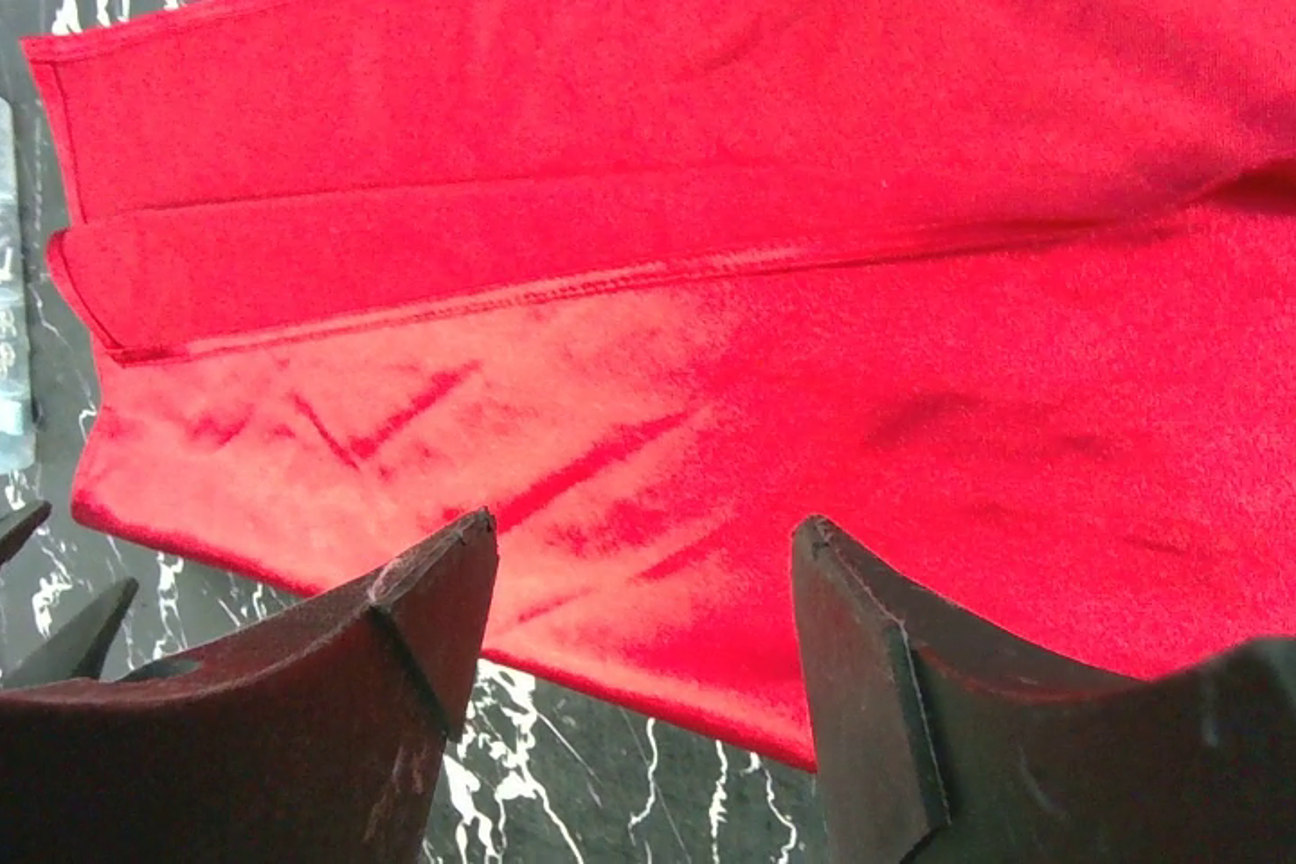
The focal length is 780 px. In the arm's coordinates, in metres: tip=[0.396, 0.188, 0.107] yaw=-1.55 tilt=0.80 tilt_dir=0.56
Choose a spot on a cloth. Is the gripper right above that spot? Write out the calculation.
Cloth: pixel (663, 278)
Spot straight below the gripper: (794, 441)
Error right in the image ≈ -0.041 m
Error up in the image ≈ 0.047 m
Image right, in the arm's axes = (cos(yaw), sin(yaw)) = (cos(-1.55), sin(-1.55)) = (0.021, -1.000)
Image up, in the arm's axes = (-sin(yaw), cos(yaw)) = (1.000, 0.021)
Move = error right × image right + error up × image up = -0.041 × (0.021, -1.000) + 0.047 × (1.000, 0.021) = (0.046, 0.042) m
New position = tip + move = (0.396, 0.188) + (0.046, 0.042) = (0.442, 0.230) m
Distance to move = √(0.046² + 0.042²) = 0.062 m
Lined up (within 0.02 m)? 0.062 ≥ 0.02, so no
